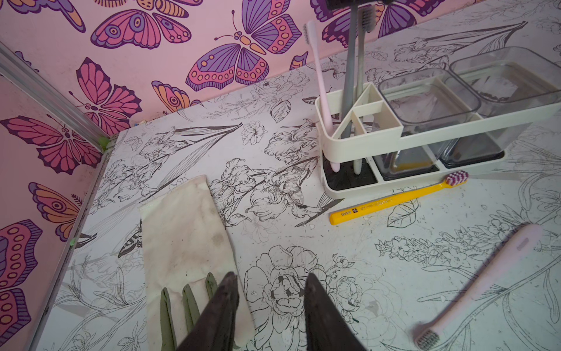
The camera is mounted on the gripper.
How should I move, left or right, to get my gripper in line with the cream glove seen at (x=182, y=237)?
left
Tell me how much farther the gripper must advance to line up with the yellow toothbrush seen at (x=395, y=200). Measure in m.
0.153m
Compute the lateral displacement of the white toothbrush holder seen at (x=424, y=128) from the center of the fingertips. Measure in m.
right by 0.158m
Which vertical adjustment, up or down in the camera picture, aims the jaws straight at the white toothbrush holder seen at (x=424, y=128)?
up
Side of the yellow toothbrush seen at (x=395, y=200) with respect to the end effector: left or right?
right
Measured only along the gripper's pointing direction, how far away from the fingertips is the cream glove seen at (x=182, y=237), in m?
0.159m
